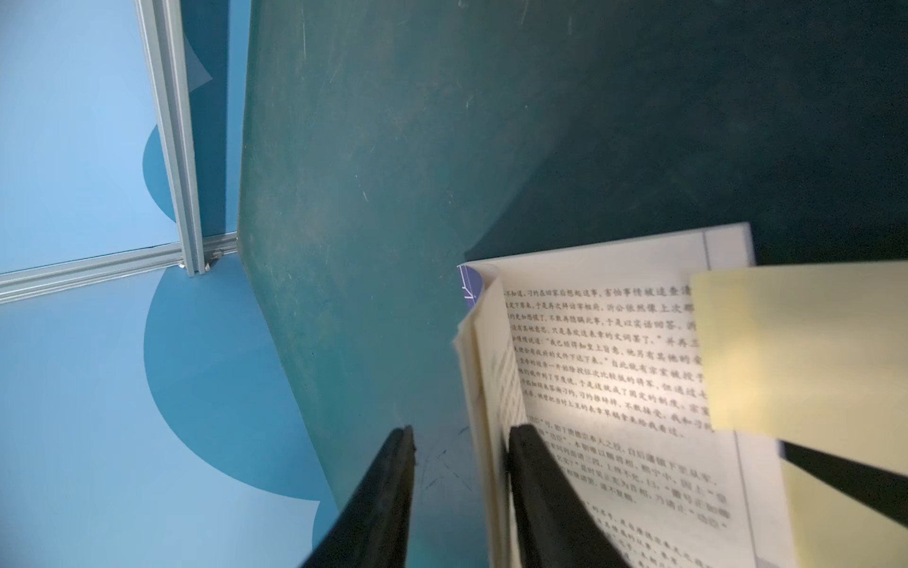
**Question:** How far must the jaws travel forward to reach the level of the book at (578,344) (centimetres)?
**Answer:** 5.9 centimetres from the fingertips.

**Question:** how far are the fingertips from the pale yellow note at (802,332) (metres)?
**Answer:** I estimate 0.110 metres.

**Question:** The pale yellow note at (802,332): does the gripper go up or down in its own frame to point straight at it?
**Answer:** Go up.

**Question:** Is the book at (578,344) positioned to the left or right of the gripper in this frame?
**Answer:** Right, no doubt.

